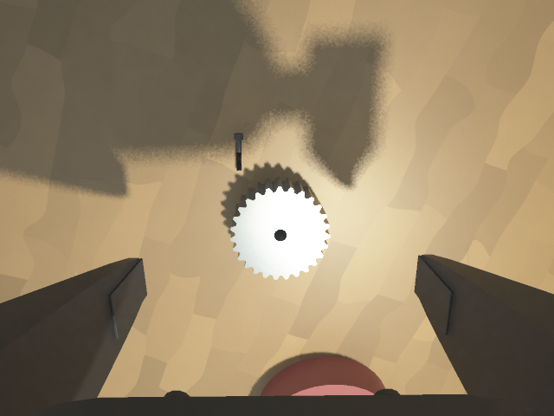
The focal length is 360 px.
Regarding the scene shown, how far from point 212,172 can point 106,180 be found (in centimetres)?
5.7

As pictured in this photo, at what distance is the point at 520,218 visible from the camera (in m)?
0.212

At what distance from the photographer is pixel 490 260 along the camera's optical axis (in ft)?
0.723

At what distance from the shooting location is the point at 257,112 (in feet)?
0.613

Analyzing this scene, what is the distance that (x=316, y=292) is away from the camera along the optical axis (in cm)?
22.2

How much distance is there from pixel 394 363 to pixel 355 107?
170 mm

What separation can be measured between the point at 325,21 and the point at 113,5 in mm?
101

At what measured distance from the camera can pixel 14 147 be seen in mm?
187

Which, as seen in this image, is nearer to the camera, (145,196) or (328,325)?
(145,196)

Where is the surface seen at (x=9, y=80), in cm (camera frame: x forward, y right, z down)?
(17.7, -13.2, -6.3)

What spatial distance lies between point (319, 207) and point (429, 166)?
0.229 feet

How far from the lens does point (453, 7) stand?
0.175 metres

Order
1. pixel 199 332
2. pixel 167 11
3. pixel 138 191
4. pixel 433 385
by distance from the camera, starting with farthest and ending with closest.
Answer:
pixel 433 385 → pixel 199 332 → pixel 138 191 → pixel 167 11

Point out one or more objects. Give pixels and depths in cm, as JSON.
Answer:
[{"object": "bolt", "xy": [238, 141], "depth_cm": 18.7}, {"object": "gear", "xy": [274, 217], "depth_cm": 18.2}]

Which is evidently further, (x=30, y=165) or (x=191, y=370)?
(x=191, y=370)

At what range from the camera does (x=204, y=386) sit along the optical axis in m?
0.241

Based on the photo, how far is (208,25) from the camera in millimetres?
173

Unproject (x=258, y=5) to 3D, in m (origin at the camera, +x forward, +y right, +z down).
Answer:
(0.171, -0.009, -0.096)
